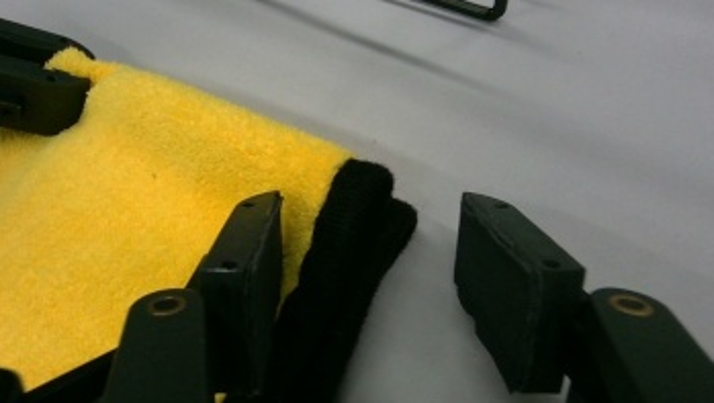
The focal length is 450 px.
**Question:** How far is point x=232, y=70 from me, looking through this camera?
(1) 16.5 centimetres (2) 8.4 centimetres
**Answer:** (1)

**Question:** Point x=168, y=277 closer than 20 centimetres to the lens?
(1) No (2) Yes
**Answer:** (2)

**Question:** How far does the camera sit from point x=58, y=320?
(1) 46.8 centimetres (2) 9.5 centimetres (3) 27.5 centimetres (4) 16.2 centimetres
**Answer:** (2)

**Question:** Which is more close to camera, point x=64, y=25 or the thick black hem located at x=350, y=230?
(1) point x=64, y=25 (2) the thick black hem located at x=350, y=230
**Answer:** (2)

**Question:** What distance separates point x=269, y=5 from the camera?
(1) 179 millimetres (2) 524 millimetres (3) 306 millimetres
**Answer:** (1)

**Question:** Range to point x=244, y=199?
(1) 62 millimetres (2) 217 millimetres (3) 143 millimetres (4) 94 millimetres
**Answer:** (4)

